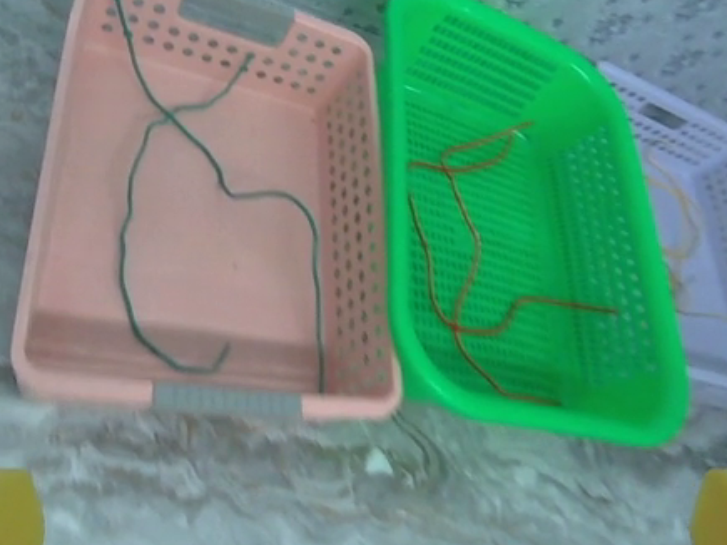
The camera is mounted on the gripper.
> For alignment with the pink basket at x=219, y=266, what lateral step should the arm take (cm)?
left: 10.0
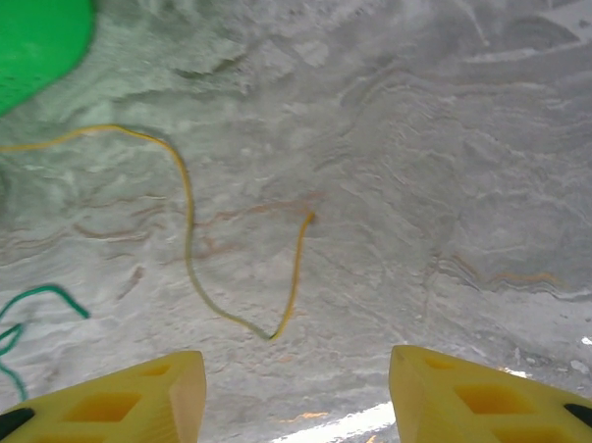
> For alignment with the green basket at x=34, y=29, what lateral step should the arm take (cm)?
left: 11.6
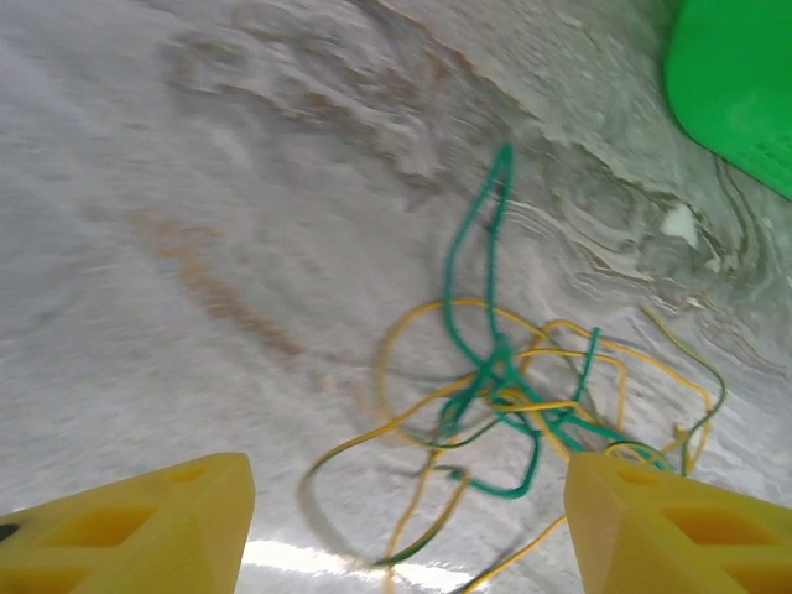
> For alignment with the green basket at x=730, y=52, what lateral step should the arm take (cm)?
right: 11.9
